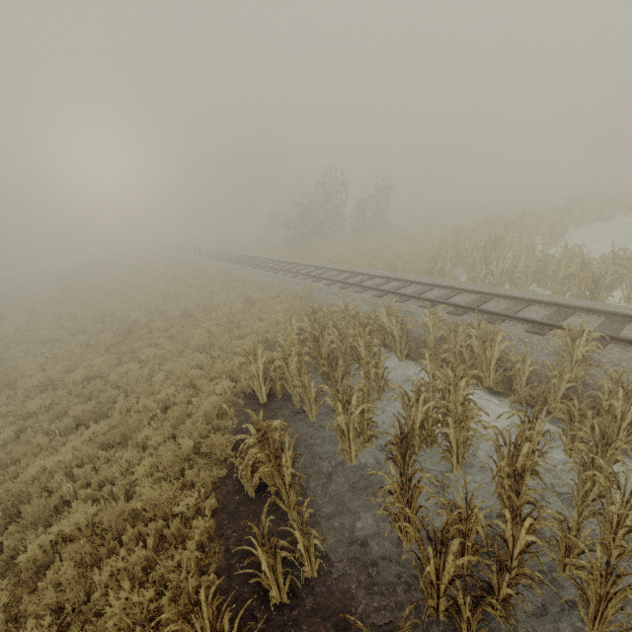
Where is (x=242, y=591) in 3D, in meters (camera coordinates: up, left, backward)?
(-4.01, 1.07, -4.61)

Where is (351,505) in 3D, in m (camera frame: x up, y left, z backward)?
(-3.38, -0.63, -5.64)

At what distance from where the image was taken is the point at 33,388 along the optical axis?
11.5m

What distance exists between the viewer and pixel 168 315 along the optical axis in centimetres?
1667

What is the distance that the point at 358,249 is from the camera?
24.6m

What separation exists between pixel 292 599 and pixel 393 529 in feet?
5.93

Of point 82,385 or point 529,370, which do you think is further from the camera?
point 82,385

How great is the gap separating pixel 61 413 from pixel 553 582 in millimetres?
12526

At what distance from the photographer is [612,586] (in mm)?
3338

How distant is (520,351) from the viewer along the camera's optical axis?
827 cm

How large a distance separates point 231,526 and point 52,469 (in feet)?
15.9

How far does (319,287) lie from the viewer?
651 inches

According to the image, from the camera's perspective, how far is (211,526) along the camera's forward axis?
5.46 m

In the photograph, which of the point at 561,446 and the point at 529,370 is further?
the point at 529,370

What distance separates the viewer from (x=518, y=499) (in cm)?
458

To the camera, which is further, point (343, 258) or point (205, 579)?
point (343, 258)

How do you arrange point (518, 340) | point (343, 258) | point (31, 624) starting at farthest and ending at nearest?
1. point (343, 258)
2. point (518, 340)
3. point (31, 624)

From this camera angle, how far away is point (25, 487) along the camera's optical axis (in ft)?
21.5

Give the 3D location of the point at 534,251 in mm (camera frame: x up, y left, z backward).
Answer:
(2843, -9615, -13891)

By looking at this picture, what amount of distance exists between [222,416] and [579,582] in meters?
7.49

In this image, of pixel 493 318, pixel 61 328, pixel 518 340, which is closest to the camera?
pixel 518 340

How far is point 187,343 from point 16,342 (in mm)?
11771
